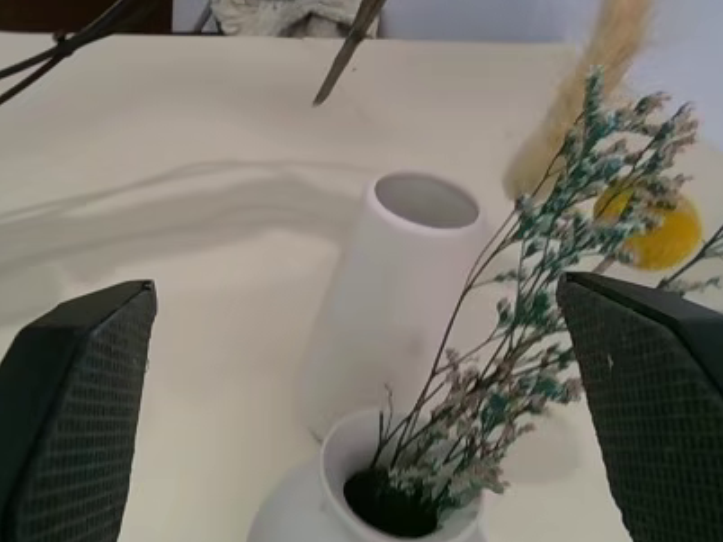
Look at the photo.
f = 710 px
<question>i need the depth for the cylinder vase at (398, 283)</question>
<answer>Roughly 31.9 centimetres from the viewpoint.</answer>
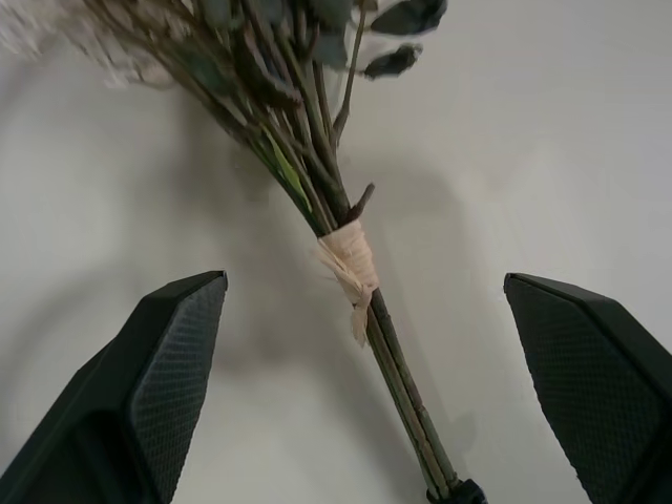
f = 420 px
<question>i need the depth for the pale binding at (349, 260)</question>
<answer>Roughly 12.5 centimetres from the viewpoint.</answer>
